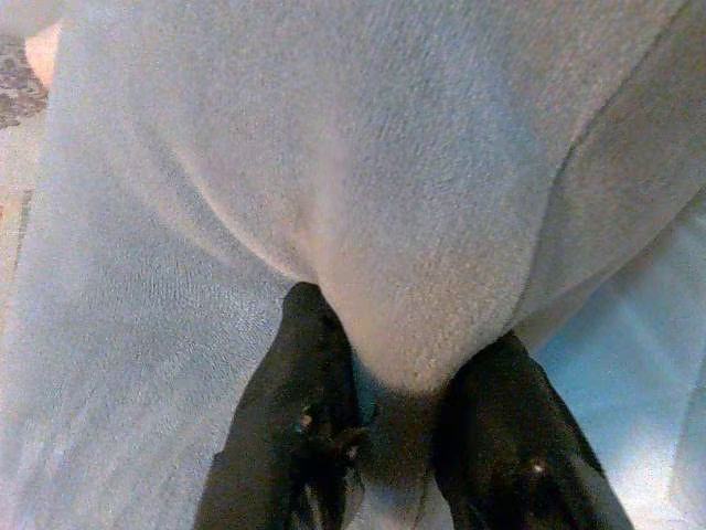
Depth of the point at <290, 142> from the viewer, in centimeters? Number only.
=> 7.2
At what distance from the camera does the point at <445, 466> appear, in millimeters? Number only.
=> 68
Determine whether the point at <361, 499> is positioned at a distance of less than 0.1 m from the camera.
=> Yes.
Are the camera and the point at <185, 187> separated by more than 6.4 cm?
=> Yes.
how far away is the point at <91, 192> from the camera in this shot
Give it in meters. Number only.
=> 0.125
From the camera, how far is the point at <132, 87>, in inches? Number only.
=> 3.9
